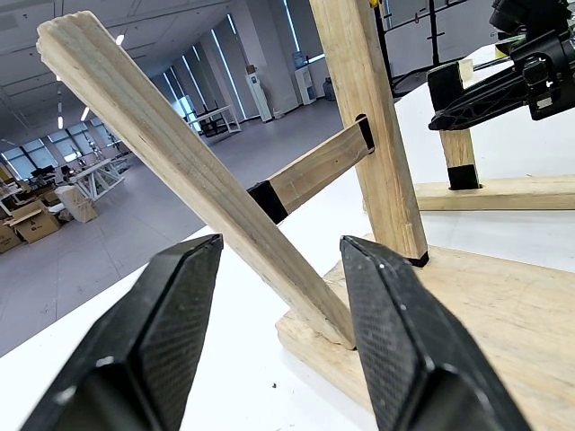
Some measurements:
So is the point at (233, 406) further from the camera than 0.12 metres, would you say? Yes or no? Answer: Yes
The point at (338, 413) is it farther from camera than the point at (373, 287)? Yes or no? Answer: Yes
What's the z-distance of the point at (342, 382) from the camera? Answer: ~0.170 metres
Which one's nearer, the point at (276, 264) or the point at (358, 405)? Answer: The point at (276, 264)
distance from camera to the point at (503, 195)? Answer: ~0.266 metres
